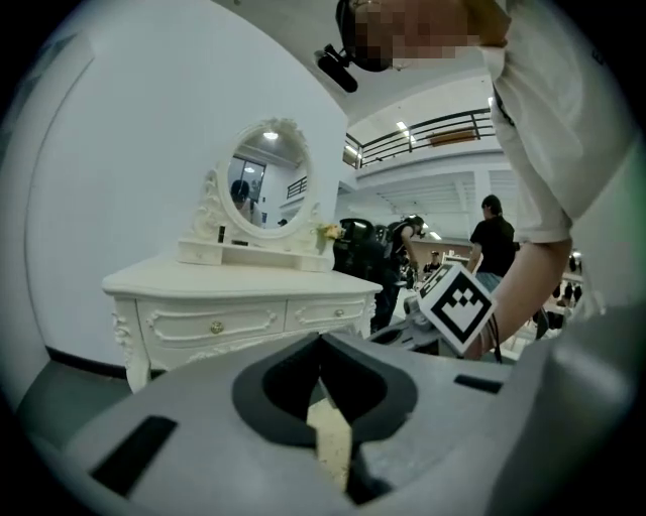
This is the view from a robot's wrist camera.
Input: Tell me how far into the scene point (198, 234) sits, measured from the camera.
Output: 548 millimeters.
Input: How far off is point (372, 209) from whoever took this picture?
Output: 4694 millimeters.
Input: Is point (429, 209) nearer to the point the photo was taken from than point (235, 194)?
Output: No.
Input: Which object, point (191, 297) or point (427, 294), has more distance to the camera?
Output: Point (191, 297).
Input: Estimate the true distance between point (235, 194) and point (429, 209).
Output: 4812 millimeters.
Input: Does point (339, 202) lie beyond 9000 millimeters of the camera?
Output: No.
